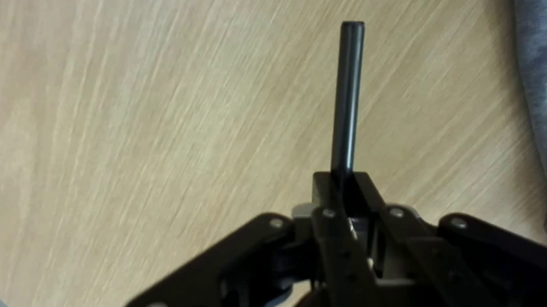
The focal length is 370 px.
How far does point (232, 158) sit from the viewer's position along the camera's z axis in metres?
0.24

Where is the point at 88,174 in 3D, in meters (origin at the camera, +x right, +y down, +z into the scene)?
(-0.125, 0.014, 0.253)

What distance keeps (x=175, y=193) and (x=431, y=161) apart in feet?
0.55

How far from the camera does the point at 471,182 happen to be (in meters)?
0.23

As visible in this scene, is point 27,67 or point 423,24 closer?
point 423,24

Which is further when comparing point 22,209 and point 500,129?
point 22,209

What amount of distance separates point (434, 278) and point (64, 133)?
234mm

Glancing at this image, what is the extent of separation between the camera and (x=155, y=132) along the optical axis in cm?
23.5

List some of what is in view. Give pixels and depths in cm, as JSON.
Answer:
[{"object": "slender black pen", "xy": [348, 93], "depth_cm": 14.5}]

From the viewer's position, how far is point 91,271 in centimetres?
29.4

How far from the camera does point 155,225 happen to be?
0.27m

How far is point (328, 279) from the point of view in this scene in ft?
0.29

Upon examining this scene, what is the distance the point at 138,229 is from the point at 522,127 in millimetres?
257

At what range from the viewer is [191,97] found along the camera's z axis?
22.3 cm

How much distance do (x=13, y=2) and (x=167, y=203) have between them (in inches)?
5.77

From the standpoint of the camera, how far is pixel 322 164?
0.771 feet

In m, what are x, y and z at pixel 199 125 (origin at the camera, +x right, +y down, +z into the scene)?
(-0.045, -0.017, 0.230)

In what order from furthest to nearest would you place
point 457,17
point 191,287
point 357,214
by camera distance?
point 457,17 > point 357,214 > point 191,287
